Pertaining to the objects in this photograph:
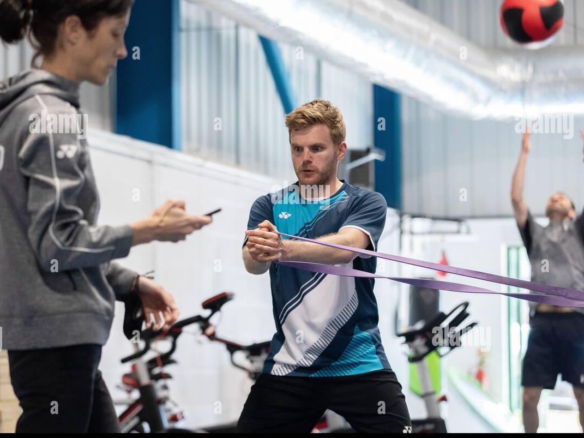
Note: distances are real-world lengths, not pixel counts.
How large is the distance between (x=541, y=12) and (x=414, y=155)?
4.41m

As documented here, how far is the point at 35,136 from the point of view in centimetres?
168

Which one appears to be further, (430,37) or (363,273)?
(430,37)

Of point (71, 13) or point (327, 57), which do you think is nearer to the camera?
point (71, 13)

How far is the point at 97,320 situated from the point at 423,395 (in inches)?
215

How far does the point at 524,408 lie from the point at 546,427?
4.33m

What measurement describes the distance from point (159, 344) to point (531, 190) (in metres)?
5.62

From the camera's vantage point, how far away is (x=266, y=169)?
8.28 metres

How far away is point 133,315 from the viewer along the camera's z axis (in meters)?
2.01

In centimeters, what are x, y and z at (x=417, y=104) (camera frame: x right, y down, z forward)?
(162, -148, 1035)

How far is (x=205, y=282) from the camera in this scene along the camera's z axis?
6.06m

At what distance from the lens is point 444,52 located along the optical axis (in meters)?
7.19

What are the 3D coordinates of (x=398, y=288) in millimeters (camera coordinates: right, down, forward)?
(1198, 776, 8986)

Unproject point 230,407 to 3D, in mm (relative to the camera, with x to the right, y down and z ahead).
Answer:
(-482, 1473, 6291)

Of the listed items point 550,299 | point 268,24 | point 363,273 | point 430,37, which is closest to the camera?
point 363,273

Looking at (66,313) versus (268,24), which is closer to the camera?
(66,313)

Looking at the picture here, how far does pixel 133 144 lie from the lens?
5.52 meters

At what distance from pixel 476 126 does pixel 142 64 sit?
504 cm

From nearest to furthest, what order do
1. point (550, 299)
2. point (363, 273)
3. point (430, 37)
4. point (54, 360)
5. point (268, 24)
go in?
point (54, 360) → point (363, 273) → point (550, 299) → point (268, 24) → point (430, 37)

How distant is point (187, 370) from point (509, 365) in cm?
479

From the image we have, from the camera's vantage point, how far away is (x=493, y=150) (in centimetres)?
999

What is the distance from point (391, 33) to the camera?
6492 mm

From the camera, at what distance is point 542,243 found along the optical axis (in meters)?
4.58
